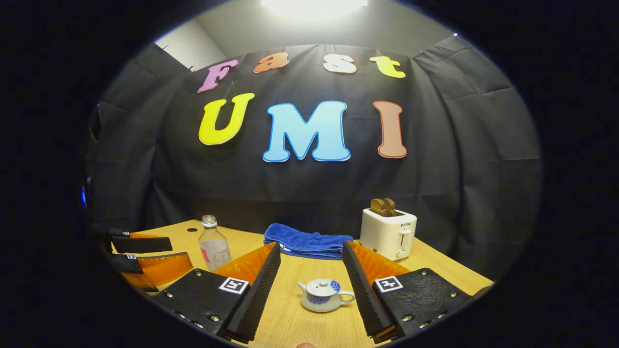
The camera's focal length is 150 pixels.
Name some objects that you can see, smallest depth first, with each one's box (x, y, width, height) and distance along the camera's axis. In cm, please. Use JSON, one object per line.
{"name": "clear plastic bottle", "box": [198, 215, 34, 57], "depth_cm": 20.5}
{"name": "white toaster", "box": [359, 208, 58, 53], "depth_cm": 36.0}
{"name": "blue towel", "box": [264, 223, 89, 37], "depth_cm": 53.3}
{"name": "yellow letter U", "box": [198, 93, 57, 52], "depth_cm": 61.2}
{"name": "blue letter M", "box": [263, 101, 87, 61], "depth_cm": 61.8}

